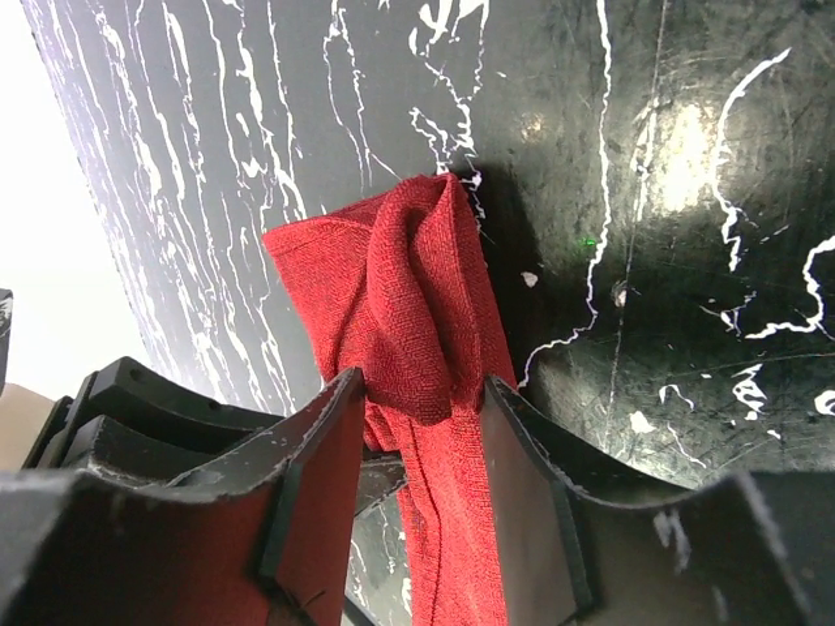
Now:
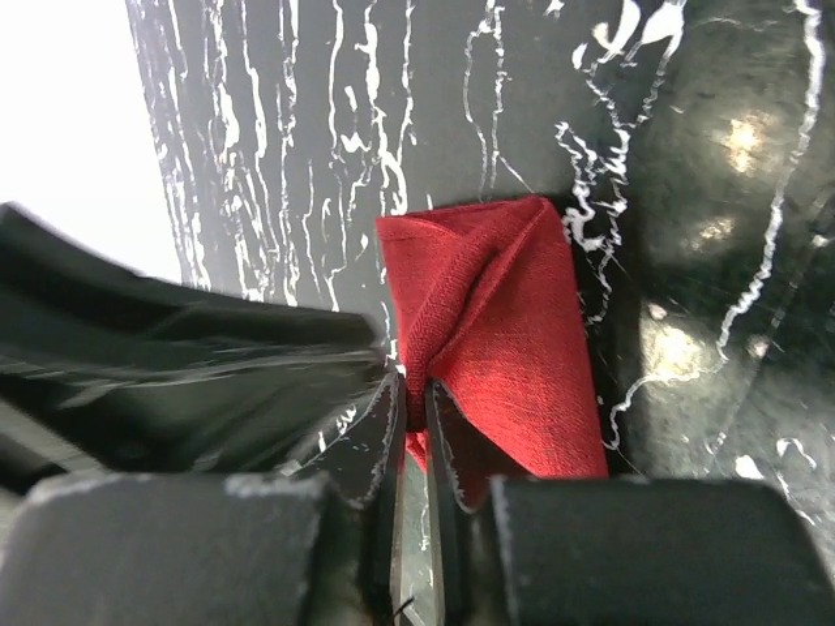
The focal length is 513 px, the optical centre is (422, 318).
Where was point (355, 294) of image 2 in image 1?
[283, 318]
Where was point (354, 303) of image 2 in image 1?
[283, 328]
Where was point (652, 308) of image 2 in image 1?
[525, 275]
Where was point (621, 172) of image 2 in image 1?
[470, 146]
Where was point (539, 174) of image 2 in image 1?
[405, 163]
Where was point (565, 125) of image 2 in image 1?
[417, 111]
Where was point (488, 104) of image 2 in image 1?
[352, 105]
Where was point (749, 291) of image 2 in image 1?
[600, 240]
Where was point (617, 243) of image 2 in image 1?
[482, 216]
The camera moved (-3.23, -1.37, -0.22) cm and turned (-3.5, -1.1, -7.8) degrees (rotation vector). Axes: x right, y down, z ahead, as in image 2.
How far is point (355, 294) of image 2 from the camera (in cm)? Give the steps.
Same point in image 1: (283, 318)
Lens distortion: small
Without the rotation = (283, 318) rotated by (3.5, 1.1, 7.8) degrees = (297, 269)
Shift in x = 297 − 355 = -58 px
Pixels from centre = 297 − 422 = -125 px
Depth = (focal length × move right − pixels from centre × move ahead) / shift = (513 × (-3.23) − (-125) × (-0.22)) / (-58) = (-1656.99 − 27.5) / (-58) = -1684.49 / (-58) = 29.0 cm
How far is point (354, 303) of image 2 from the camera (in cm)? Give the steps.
Same point in image 1: (283, 328)
Lens distortion: small
Without the rotation = (283, 328) rotated by (3.5, 1.1, 7.8) degrees = (295, 279)
Shift in x = 295 − 354 = -59 px
Pixels from centre = 295 − 422 = -127 px
Depth = (focal length × move right − pixels from centre × move ahead) / shift = (513 × (-3.23) − (-127) × (-0.22)) / (-59) = (-1656.99 − 27.94) / (-59) = -1684.93 / (-59) = 28.6 cm
